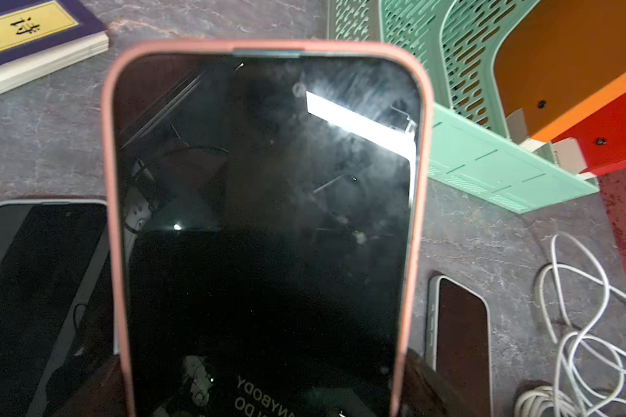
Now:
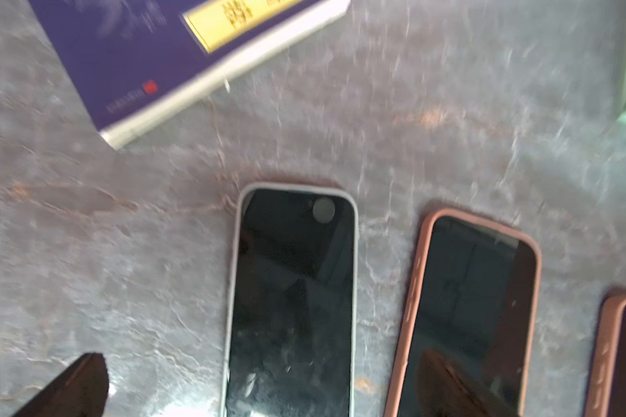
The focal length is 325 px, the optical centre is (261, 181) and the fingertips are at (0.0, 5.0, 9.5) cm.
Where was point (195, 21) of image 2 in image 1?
out of view
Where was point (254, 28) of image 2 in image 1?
[0, 54]
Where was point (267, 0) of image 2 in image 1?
[17, 33]
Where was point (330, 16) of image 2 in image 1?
[90, 50]
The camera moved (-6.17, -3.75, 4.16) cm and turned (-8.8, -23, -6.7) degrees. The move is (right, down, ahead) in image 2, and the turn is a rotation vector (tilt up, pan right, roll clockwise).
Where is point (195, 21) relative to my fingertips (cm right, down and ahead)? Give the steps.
In image 1: out of view, so can't triangulate
Depth ≈ 21.1 cm
Right of the camera ≈ -4.3 cm
Down from the camera ≈ -9.7 cm
Offset = (right, down, depth) - fingertips = (-4.3, -9.7, 21.1) - (0.0, 5.0, 9.5) = (-4.3, -14.7, 11.6) cm
Between the fingers? no
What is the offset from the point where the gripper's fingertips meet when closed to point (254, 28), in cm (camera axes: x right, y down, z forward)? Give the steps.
In image 1: (0, 54)
Lens distortion: small
Corrected for the turn = (0, 54) rotated by (8.8, 23, 6.7) degrees = (175, 4)
Disparity in x = 175 - 254 = -79 px
Pixels from centre = 175 - 261 = -86 px
Depth = (focal length × move right - pixels from centre × move ahead) / disparity = (325 × (-6.17) - (-86) × 4.16) / (-79) = (-2005.25 - (-357.76)) / (-79) = -1647.49 / (-79) = 20.9 cm
Right of the camera ≈ -0.5 cm
Down from the camera ≈ -9.2 cm
Offset = (right, down, depth) - fingertips = (-0.5, -9.2, 20.9) - (0.0, 5.0, 9.5) = (-0.5, -14.2, 11.4) cm
Between the fingers? no
